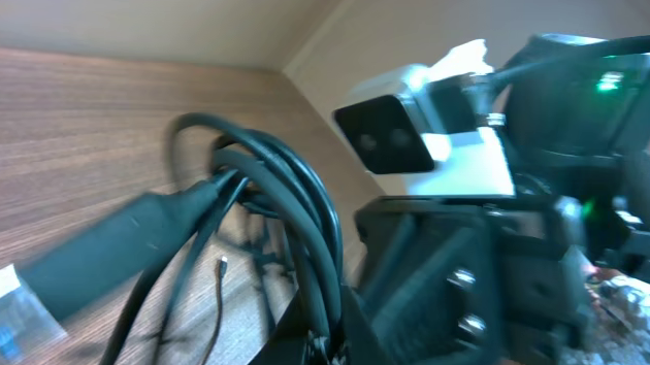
The picture puts the surface at (x=42, y=18) at a depth of 41 centimeters.
Along the camera's viewing axis, the surface at (x=460, y=239) is 13 centimeters out.
Measured from the camera, the surface at (x=177, y=81) is 59 centimeters away.
